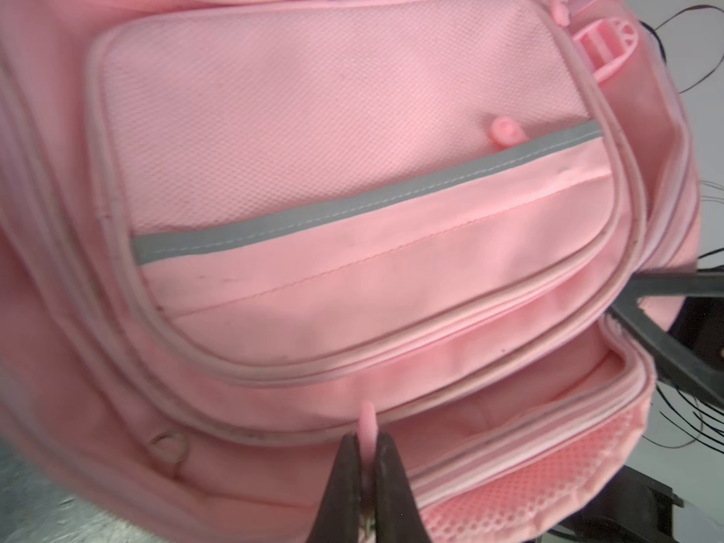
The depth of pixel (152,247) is 9.9 cm.
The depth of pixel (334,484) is 7.1 cm.
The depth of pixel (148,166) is 10.5 cm.
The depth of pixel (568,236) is 12.8 cm.
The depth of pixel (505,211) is 12.6 cm.
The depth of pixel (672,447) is 52.6 cm.
